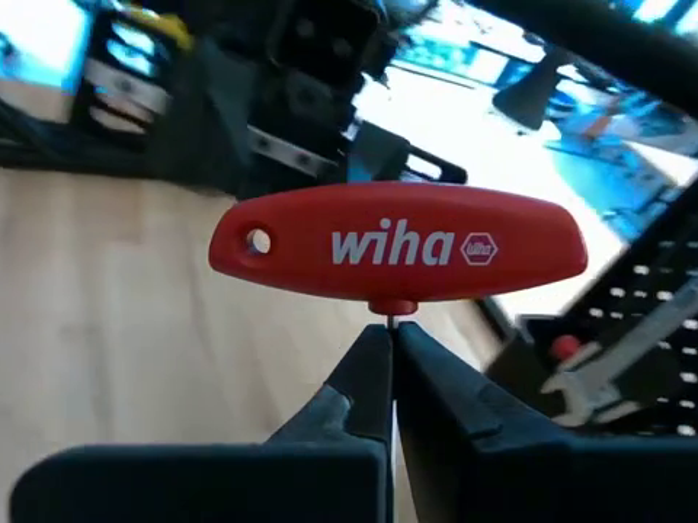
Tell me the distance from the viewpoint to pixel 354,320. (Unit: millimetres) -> 538 mm.
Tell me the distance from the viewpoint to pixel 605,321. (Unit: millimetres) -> 348 mm.
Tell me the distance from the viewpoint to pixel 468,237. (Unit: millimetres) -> 91 mm.
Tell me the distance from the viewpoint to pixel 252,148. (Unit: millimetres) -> 212 mm.
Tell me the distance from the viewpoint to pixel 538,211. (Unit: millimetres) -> 91 mm.
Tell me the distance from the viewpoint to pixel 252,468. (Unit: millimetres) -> 35 mm.
